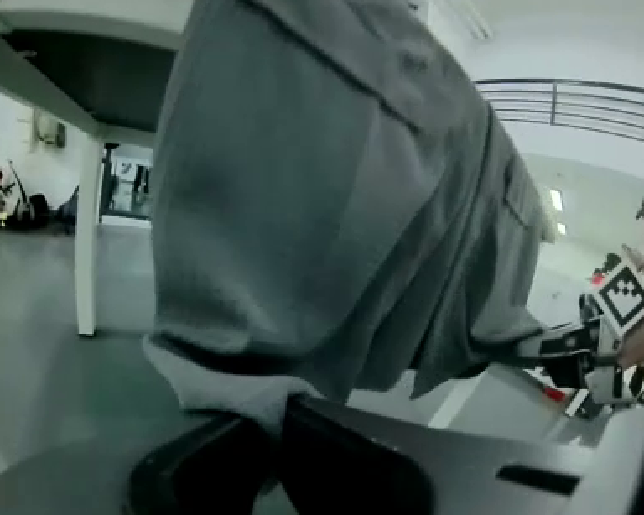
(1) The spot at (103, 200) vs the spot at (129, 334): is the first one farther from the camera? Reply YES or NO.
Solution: YES
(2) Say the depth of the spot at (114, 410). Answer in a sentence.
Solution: The distance between the lens and the spot at (114, 410) is 47 centimetres.
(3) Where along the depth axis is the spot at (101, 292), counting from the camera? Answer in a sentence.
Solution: From where the picture was taken, the spot at (101, 292) is about 93 centimetres away.
